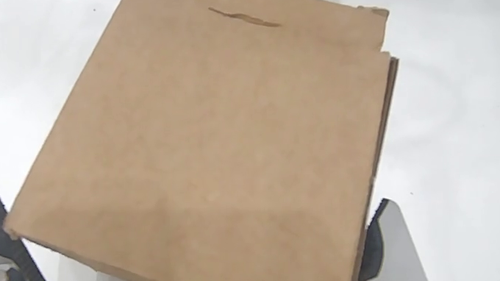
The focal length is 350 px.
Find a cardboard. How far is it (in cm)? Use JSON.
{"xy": [207, 159], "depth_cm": 8.8}
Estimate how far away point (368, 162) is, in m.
0.09
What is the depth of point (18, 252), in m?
0.09
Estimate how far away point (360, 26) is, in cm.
10.5
